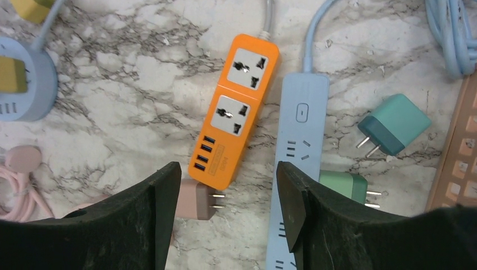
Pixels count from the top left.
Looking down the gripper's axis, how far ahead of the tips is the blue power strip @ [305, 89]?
approx. 10.1 centimetres
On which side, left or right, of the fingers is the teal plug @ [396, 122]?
right
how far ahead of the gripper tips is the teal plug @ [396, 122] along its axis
approx. 6.7 centimetres
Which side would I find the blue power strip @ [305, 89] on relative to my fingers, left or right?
right
